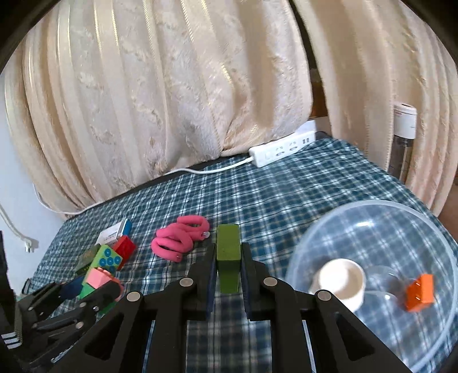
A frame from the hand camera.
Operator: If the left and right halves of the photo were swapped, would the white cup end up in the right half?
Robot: no
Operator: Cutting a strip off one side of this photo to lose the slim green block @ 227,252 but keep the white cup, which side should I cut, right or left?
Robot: left
